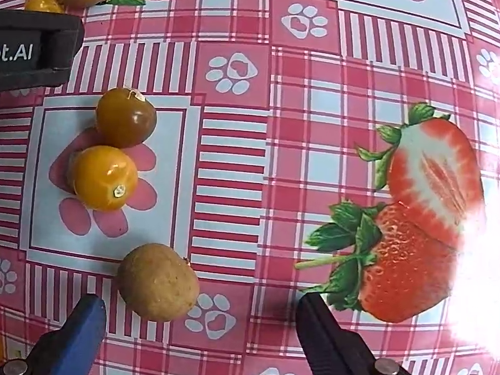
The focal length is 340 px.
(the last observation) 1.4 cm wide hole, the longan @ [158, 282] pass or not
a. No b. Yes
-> a
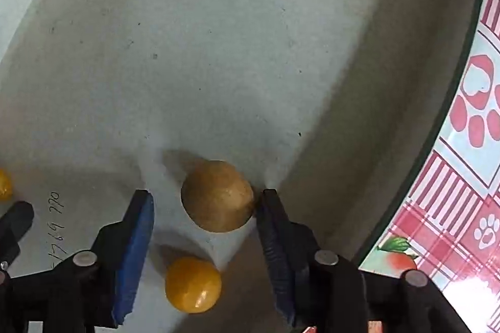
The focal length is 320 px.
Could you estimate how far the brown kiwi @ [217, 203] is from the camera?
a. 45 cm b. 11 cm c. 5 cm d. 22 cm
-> b
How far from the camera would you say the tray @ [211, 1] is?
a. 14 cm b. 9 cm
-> a
